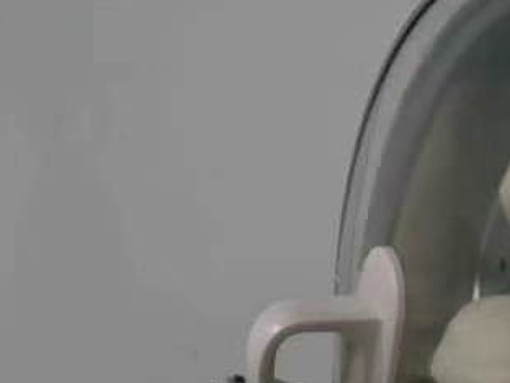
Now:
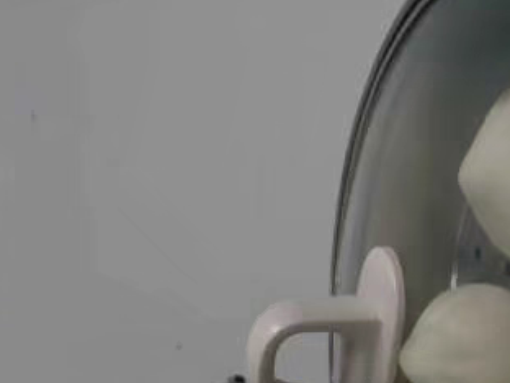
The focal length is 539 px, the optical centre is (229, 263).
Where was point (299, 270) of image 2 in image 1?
[314, 276]
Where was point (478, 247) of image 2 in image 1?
[503, 259]
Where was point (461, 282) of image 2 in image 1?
[486, 292]
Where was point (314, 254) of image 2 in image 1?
[329, 260]
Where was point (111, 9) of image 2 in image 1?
[132, 14]
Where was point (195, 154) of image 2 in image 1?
[212, 160]
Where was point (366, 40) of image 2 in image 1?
[384, 48]
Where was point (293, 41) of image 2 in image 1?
[311, 49]
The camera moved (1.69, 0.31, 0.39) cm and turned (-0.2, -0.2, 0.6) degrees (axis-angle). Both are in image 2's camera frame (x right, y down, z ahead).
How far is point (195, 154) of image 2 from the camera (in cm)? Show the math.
In image 1: (212, 160)
Lens distortion: small
Corrected for the turn = (212, 160) rotated by (0.2, 0.2, -0.6) degrees = (213, 158)
Disparity in x = 213 - 195 = 18 px
Pixels from centre = 213 - 229 = -16 px
Depth = (focal length * move right - pixels from centre * move ahead) / disparity = (539 * 1.69 - (-16) * 0.39) / 18 = (910.91 - (-6.24)) / 18 = 917.15 / 18 = 51.0 cm
